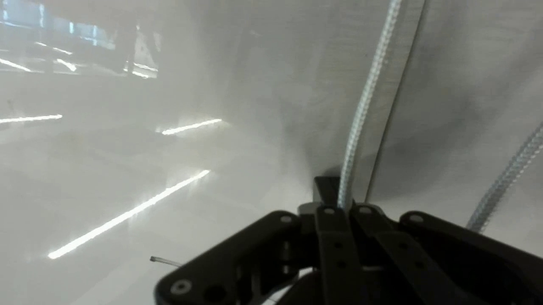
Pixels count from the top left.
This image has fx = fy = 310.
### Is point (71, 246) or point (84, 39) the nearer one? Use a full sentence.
Of the two, point (71, 246) and point (84, 39), the one nearest the camera is point (84, 39).

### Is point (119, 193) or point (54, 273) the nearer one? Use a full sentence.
Of the two, point (119, 193) and point (54, 273), the one nearest the camera is point (119, 193).

